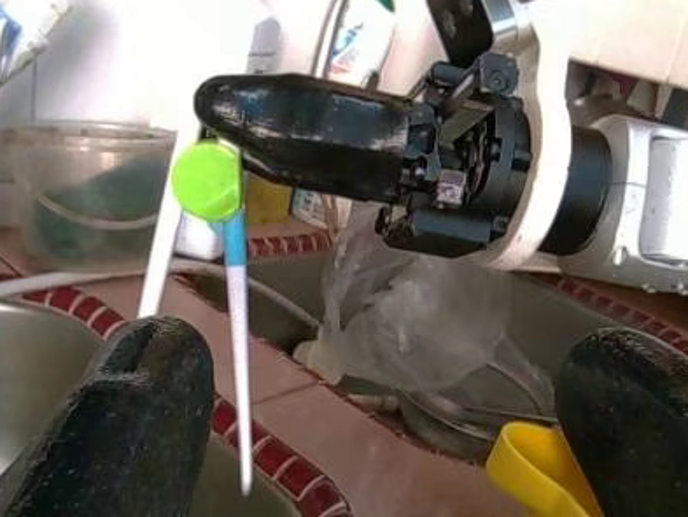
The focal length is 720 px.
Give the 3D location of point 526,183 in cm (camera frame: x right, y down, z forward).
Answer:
(6.1, -2.5, 23.8)

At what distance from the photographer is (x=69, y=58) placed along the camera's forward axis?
0.512 meters

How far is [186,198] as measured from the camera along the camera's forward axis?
23.9 centimetres

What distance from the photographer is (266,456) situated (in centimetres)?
34.5

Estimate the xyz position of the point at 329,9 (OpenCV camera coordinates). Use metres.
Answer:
(-0.013, -0.223, 0.643)

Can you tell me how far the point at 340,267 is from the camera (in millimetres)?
685

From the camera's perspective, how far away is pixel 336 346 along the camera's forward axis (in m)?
0.678

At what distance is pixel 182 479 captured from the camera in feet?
0.283

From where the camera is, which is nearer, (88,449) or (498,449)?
(88,449)

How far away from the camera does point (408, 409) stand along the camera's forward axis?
668mm

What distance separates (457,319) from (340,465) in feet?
1.349

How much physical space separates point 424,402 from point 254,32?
1.237 feet

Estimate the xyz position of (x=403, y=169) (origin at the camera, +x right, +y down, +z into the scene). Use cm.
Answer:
(2.0, -3.0, 24.1)

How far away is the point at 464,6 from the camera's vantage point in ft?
0.836

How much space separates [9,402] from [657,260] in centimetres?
39.0

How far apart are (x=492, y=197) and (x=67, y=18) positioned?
0.387 metres

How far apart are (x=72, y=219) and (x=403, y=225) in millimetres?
269

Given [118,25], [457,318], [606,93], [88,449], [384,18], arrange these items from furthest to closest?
[606,93] → [457,318] → [384,18] → [118,25] → [88,449]

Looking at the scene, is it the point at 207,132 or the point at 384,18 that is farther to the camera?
the point at 384,18

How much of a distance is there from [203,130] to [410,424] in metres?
0.467

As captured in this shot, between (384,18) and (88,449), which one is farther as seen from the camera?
(384,18)

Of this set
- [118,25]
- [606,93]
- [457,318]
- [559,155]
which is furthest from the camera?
[606,93]

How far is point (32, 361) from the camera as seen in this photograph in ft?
1.433
